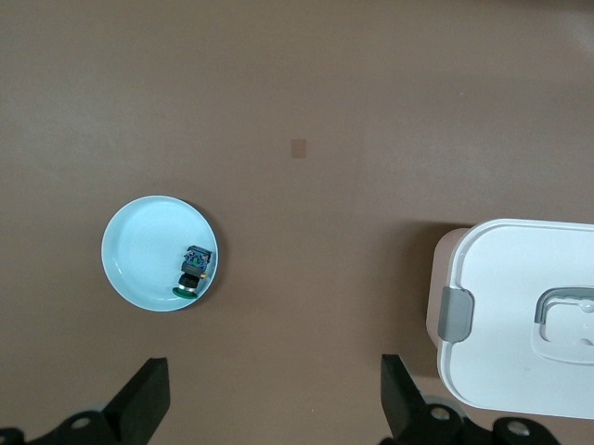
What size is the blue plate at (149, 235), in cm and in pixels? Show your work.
Actual span ≈ 18.4 cm
Opposite edges: (101, 253), (217, 253)
Span in pixels = 217 - 101 = 116 px
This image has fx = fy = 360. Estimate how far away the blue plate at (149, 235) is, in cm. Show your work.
Distance from the camera = focal length * actual span / span in pixels = 360 * 18.4 / 116 = 57.1 cm
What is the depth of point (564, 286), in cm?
42.9
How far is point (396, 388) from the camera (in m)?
0.121
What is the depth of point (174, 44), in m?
0.556
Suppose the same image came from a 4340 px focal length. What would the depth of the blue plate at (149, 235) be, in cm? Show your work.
Distance from the camera = focal length * actual span / span in pixels = 4340 * 18.4 / 116 = 688.4 cm
